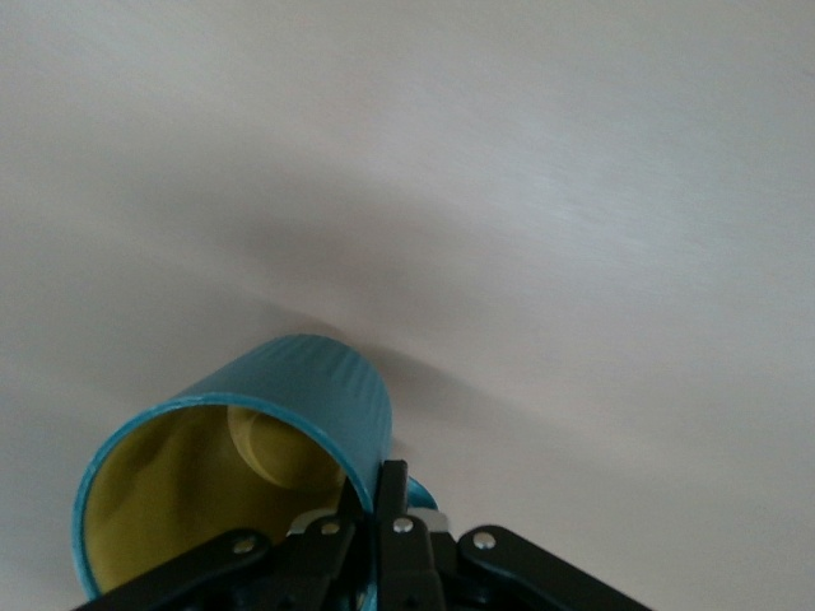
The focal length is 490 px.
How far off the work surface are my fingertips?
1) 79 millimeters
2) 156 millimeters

1

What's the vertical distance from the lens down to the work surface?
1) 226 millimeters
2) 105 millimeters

1

